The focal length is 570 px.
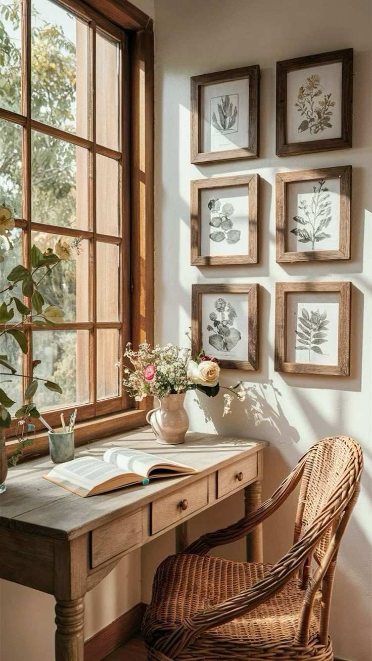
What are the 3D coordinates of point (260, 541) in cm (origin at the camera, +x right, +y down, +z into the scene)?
(29, 83, 225)

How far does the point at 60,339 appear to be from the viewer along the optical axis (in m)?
2.20

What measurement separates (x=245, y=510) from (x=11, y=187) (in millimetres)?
1524

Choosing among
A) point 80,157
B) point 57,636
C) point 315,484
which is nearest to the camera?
point 57,636

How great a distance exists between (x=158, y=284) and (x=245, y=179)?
62 cm

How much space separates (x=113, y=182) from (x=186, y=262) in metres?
0.47

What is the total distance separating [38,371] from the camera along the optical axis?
2.09 m

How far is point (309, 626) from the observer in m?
1.53

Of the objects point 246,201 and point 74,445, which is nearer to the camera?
point 74,445

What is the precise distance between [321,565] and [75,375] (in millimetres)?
1175

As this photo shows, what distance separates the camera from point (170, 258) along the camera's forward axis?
8.46ft

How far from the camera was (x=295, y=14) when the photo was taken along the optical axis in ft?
7.36

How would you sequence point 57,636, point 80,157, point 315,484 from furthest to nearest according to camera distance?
point 80,157
point 315,484
point 57,636

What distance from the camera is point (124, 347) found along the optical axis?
2.55 metres

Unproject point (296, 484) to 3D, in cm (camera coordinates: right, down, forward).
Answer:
(39, 54, 202)

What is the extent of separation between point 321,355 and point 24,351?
3.82ft

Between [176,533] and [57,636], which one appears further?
[176,533]

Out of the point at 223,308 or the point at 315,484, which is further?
the point at 223,308

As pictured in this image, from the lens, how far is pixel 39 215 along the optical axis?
2092 mm

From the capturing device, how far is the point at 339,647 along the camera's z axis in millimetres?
2188

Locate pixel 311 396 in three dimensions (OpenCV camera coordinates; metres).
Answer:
(0.49, 0.26, 2.25)

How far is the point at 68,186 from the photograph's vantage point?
7.34ft

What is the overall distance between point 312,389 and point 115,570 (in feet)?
3.71
